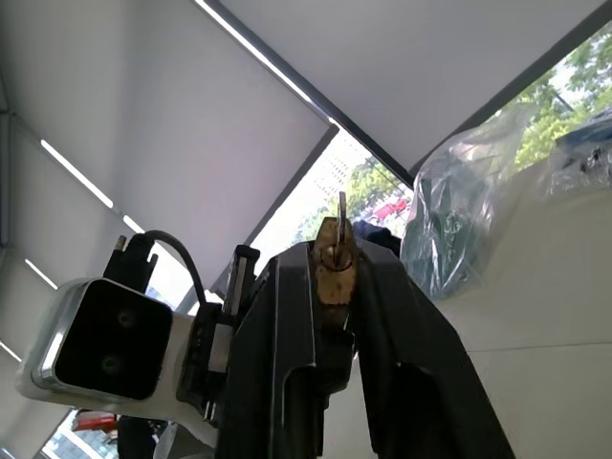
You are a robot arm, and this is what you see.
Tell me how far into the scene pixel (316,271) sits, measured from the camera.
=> Roughly 3.3 inches from the viewpoint.
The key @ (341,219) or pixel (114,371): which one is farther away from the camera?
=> Farther: pixel (114,371)
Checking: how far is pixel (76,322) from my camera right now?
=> Its depth is about 5.6 inches.
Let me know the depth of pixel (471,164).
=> 20.8 inches from the camera.
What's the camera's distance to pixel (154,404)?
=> Estimated at 6.3 inches.
